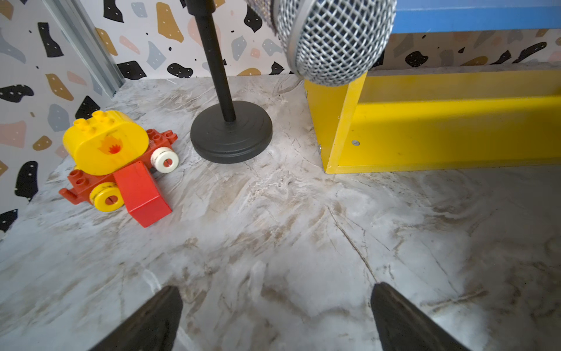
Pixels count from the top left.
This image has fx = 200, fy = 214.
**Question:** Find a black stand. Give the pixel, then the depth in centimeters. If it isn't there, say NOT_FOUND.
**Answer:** x=231, y=134, 25.2cm

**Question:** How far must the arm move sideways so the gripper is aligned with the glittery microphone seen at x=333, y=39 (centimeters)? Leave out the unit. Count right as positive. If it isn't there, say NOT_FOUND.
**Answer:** 2.4

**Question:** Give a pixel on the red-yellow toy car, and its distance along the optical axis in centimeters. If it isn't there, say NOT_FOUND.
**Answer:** x=115, y=164, 20.0cm

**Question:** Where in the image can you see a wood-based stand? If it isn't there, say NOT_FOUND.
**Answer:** NOT_FOUND

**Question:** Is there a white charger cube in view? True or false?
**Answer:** False

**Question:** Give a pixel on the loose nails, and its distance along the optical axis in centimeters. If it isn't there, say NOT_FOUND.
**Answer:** NOT_FOUND

